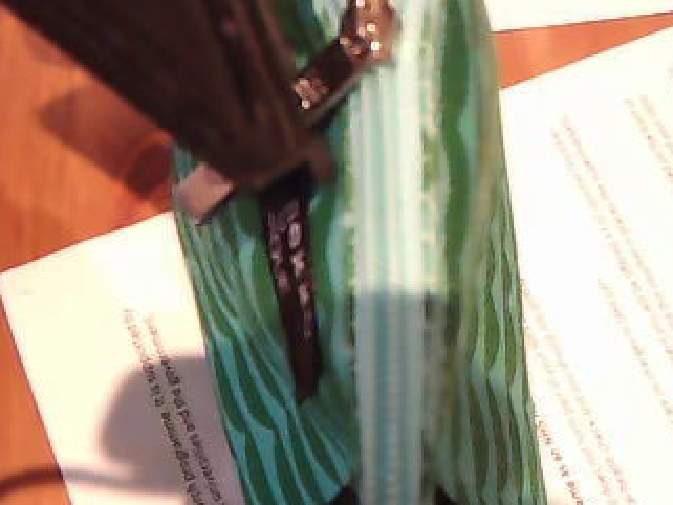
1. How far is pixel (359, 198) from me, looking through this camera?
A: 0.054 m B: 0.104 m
B
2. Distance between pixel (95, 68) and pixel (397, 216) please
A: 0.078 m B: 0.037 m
B
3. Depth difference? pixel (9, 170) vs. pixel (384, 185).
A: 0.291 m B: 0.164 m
B
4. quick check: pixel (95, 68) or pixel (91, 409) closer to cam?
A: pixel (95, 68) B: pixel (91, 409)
A
